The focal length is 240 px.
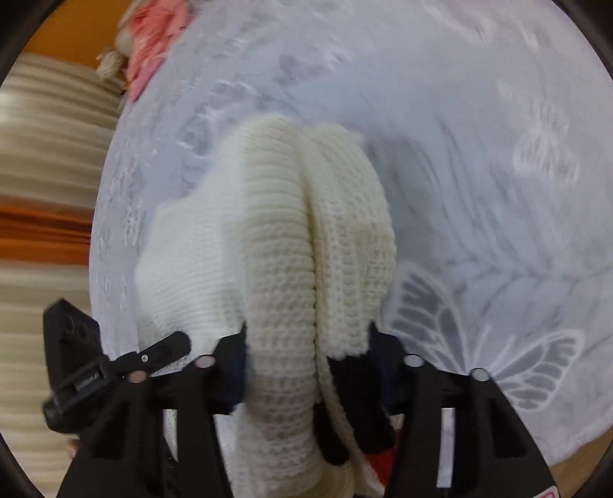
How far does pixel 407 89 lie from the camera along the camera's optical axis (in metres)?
0.13

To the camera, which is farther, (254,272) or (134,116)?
(134,116)

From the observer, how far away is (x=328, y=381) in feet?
0.29

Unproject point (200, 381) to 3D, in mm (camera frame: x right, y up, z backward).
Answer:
(-36, -41, -66)

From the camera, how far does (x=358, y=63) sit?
0.503 feet

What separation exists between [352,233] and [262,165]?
51 millimetres

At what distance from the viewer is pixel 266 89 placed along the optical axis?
8.10 inches

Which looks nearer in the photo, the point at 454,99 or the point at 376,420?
the point at 376,420

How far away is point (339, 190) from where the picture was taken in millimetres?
106

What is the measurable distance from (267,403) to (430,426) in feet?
0.21

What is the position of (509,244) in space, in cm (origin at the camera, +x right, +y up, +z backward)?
(11.4, 0.7, -9.8)

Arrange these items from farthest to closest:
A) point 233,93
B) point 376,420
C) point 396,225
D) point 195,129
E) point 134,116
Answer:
point 134,116 > point 195,129 > point 233,93 > point 396,225 > point 376,420

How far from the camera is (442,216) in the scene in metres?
0.12

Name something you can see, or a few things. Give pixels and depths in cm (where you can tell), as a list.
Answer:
- garment [291, 245]: 9.5 cm
- pink cloth [153, 46]

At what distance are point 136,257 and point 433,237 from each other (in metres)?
0.42

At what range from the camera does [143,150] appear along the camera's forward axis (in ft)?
1.29

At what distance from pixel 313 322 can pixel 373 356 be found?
28mm

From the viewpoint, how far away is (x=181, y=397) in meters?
0.06
